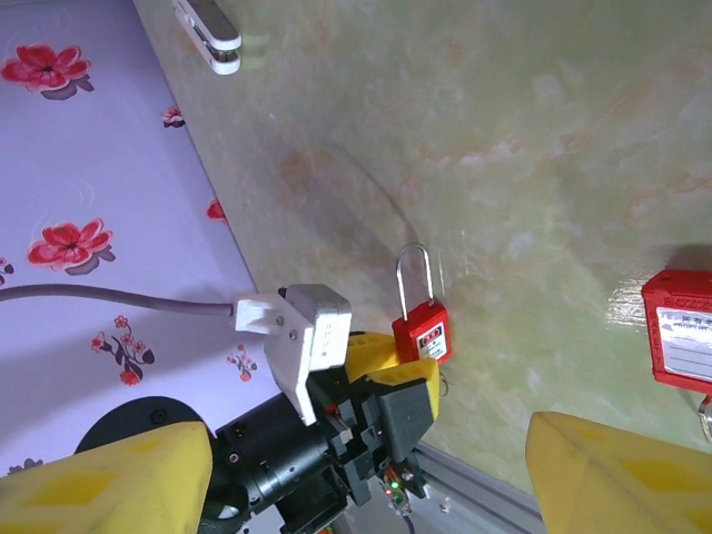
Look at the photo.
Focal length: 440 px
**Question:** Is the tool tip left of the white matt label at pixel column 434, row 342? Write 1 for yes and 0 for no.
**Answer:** 1

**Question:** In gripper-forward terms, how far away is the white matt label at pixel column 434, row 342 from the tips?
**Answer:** about 7.9 in

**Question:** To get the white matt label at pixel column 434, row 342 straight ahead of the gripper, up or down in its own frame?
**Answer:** down

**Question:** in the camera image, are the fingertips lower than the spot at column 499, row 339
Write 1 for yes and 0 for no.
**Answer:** 1

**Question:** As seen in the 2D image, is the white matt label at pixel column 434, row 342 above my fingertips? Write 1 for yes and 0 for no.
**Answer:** 1

